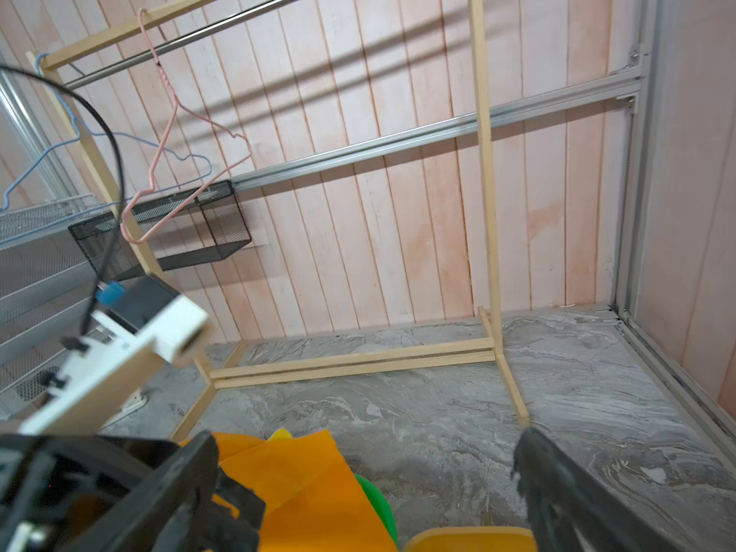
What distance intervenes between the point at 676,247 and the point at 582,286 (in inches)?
6.51

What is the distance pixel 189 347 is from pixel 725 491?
52.7cm

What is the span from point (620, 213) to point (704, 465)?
0.38 m

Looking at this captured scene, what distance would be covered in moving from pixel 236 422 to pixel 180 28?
708 mm

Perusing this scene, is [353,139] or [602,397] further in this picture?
[353,139]

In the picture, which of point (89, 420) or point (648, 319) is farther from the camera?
point (648, 319)

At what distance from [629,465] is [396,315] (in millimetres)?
471

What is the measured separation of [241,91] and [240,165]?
5.34 inches

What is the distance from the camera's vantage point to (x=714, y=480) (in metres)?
0.33

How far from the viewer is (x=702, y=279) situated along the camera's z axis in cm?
43.7

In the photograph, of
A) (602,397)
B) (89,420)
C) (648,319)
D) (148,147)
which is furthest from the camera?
(148,147)

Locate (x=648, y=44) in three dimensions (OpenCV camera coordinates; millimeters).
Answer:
(418, -321, 452)

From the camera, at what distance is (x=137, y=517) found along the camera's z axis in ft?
0.20

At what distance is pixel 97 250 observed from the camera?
695 mm

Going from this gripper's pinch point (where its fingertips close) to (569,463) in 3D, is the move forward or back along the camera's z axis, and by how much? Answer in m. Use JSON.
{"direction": "back", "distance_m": 0.019}

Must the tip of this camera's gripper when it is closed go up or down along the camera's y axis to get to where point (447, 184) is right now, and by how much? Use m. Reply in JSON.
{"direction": "up", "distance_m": 0.222}

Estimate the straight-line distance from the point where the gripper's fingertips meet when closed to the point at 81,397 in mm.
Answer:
161

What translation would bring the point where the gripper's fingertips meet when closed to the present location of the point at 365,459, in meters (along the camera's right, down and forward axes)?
(-0.004, 0.203, 0.362)

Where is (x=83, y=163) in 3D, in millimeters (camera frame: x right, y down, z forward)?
(-668, -247, 723)

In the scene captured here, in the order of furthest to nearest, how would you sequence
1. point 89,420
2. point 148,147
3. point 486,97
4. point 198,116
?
point 148,147 > point 198,116 > point 486,97 > point 89,420

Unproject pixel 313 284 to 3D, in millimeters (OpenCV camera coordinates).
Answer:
(-136, 18, 759)

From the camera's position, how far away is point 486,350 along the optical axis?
55.1 centimetres

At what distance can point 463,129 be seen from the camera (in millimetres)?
539

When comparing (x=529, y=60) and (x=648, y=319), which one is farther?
(x=648, y=319)

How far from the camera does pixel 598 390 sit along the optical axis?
1.491ft

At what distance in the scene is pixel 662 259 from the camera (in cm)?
50.8

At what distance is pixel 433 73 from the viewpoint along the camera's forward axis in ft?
1.79
